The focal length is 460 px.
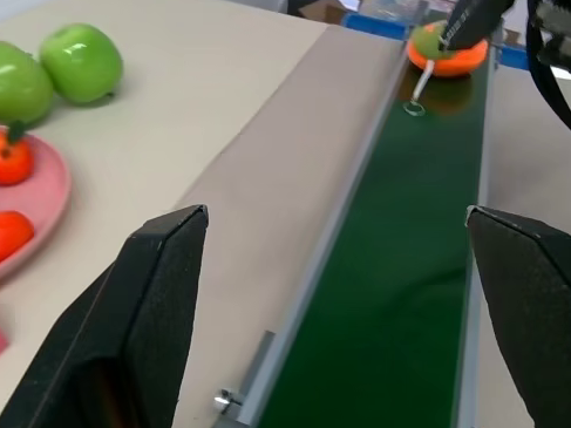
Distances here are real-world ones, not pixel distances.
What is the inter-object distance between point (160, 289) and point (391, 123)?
0.351 metres

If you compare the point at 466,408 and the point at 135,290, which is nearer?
the point at 135,290

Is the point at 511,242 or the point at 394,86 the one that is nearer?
the point at 511,242

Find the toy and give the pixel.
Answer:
(429, 40)

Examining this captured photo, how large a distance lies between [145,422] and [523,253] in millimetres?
67

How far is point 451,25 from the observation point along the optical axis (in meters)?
0.176

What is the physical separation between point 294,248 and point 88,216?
164 millimetres

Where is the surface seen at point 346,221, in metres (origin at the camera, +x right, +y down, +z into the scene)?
(0.039, 0.004, 0.297)

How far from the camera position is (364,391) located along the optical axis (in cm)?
21.4

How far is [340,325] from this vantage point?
0.785 feet

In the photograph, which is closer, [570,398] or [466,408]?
[570,398]

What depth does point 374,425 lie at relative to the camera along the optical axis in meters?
0.203

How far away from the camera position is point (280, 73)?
545 millimetres

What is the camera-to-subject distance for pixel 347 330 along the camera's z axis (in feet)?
0.778

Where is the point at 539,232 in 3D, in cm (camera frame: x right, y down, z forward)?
(4.4, 0.3, 7.9)

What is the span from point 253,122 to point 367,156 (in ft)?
0.514

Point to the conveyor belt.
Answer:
(402, 260)

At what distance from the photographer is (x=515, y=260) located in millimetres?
83

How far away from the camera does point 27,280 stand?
31.7 cm
